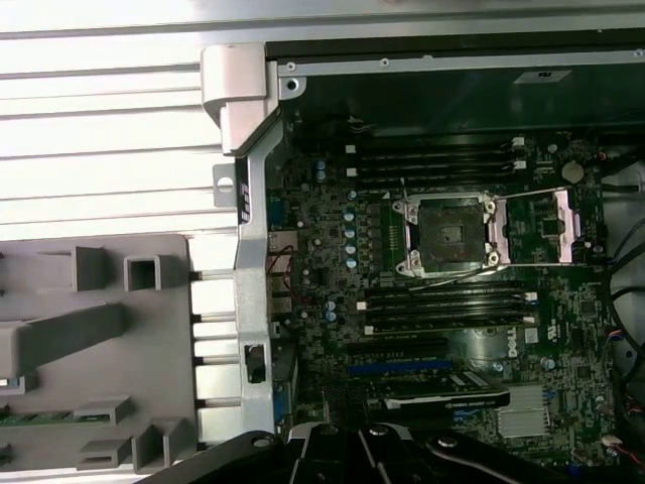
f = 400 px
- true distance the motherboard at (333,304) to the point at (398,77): 194 mm
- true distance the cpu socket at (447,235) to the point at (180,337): 261 mm
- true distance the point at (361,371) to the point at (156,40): 365 mm
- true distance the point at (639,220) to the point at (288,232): 333 mm
